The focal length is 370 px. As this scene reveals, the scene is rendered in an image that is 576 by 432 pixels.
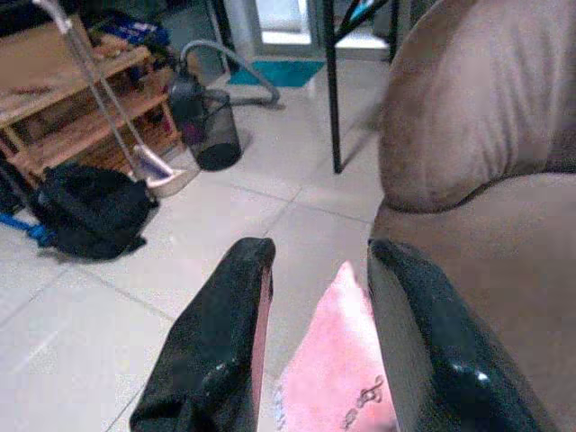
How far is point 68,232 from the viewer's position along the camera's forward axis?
107.8 cm

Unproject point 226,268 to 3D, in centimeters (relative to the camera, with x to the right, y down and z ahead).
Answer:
(-1.4, 1.1, 7.9)

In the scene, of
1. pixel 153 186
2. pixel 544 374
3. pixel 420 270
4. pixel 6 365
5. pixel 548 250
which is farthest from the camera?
pixel 153 186

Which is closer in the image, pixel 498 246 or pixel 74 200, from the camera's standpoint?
pixel 498 246

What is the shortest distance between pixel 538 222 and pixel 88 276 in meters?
1.173

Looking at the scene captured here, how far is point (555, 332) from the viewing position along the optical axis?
44.0 centimetres

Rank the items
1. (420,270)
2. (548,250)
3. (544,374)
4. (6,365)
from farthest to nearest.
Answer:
(6,365) > (548,250) > (544,374) > (420,270)

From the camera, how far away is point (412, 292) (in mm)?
70

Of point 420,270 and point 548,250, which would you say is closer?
point 420,270

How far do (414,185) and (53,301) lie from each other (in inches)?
42.10

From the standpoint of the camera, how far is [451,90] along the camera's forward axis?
0.538 meters

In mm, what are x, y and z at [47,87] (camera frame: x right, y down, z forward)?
(-765, -404, 1122)

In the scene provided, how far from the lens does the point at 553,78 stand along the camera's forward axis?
1.928ft

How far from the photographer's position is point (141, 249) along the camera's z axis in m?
1.175

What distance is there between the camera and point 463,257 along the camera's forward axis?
0.541 m

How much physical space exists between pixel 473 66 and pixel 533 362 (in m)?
0.415

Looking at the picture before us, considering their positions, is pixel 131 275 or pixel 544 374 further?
pixel 131 275

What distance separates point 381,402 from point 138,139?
1.163 metres

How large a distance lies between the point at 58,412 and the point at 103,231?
475 millimetres

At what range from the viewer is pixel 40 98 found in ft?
3.564

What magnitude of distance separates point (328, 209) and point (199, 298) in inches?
44.27

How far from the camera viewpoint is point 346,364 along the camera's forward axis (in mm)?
551

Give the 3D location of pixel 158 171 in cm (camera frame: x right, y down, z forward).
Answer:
(-49.4, -17.0, 134.1)
